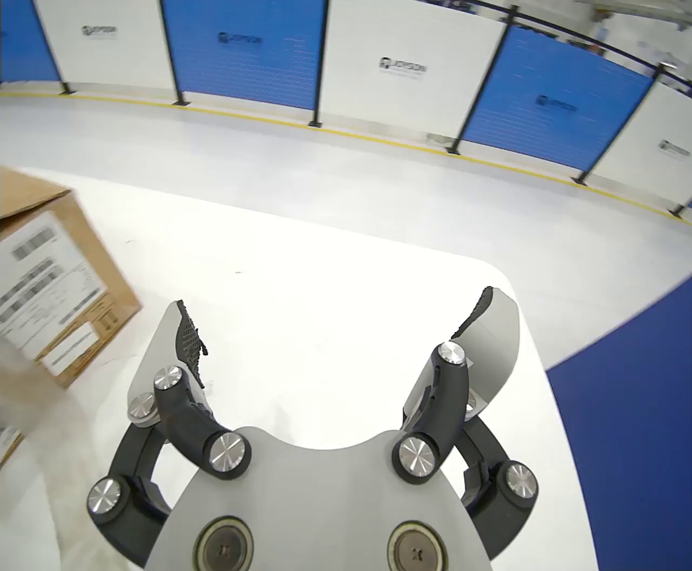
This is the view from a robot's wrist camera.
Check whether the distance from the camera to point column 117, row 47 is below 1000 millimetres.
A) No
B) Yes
A) No

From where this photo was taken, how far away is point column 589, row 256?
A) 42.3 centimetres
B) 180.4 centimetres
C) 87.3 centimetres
B) 180.4 centimetres

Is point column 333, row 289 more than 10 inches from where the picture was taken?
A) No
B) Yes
B) Yes

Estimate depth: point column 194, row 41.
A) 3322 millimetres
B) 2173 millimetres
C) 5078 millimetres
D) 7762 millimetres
B) 2173 millimetres

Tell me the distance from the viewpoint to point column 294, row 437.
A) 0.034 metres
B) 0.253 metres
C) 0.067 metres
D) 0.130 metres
B) 0.253 metres

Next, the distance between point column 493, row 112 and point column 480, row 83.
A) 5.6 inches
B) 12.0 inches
B) 12.0 inches

